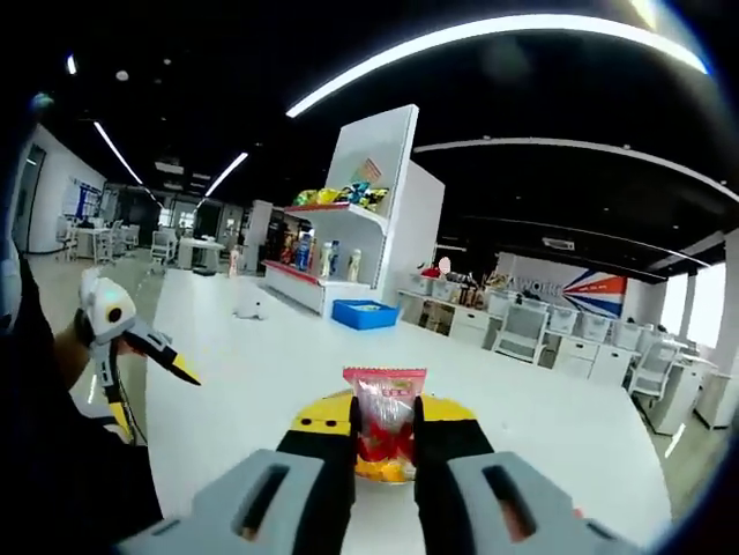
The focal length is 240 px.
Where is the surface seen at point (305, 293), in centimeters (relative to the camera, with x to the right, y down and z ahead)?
(-37.8, 7.3, 118.5)

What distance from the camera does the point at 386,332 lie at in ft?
3.479

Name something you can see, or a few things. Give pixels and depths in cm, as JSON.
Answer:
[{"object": "marshmallow packet", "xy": [386, 419], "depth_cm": 9.4}]

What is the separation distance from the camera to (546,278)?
6.938 metres

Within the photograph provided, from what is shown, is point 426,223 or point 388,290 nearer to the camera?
point 388,290

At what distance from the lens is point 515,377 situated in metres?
0.716

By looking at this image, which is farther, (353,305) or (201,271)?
(201,271)

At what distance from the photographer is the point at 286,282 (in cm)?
132.4

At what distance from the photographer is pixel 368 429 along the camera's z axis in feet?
0.303

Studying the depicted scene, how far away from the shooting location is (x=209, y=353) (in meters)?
0.487

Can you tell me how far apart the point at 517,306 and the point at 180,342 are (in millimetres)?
2409

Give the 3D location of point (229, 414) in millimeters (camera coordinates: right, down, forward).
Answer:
(-262, 235, 313)

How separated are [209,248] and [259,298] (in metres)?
5.567

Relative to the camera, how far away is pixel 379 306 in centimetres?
120.5

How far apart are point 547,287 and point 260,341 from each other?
875.7 cm

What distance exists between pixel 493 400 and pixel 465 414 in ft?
1.968

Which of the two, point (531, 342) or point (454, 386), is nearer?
point (454, 386)

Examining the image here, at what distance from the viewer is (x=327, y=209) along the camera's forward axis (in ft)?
3.881
